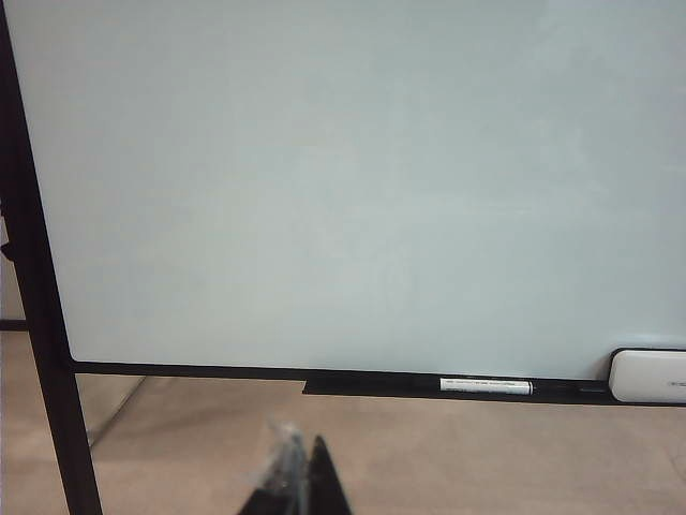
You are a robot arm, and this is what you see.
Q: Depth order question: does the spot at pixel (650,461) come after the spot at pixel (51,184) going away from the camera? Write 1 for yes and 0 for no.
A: 1
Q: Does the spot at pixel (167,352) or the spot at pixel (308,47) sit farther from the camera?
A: The spot at pixel (167,352) lies farther out.
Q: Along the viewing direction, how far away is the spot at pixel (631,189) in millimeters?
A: I'd say 517 mm.
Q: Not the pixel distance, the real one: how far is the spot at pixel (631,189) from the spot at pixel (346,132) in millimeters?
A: About 307 mm, straight-line.
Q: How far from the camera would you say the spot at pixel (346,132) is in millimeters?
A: The depth is 511 mm.
